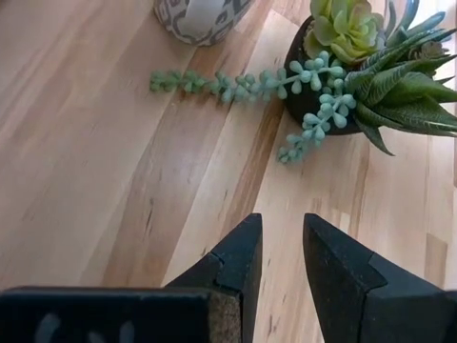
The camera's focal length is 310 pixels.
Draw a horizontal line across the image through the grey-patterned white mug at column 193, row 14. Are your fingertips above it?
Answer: No.
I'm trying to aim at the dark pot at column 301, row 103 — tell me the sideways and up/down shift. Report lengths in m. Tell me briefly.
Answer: 0.023 metres right and 0.026 metres up in the tool frame.
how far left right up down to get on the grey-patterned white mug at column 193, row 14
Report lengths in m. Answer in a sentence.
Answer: You'd go 0.051 metres left and 0.084 metres up.
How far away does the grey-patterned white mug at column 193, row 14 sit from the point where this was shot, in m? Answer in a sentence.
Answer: I'd say 0.191 metres.
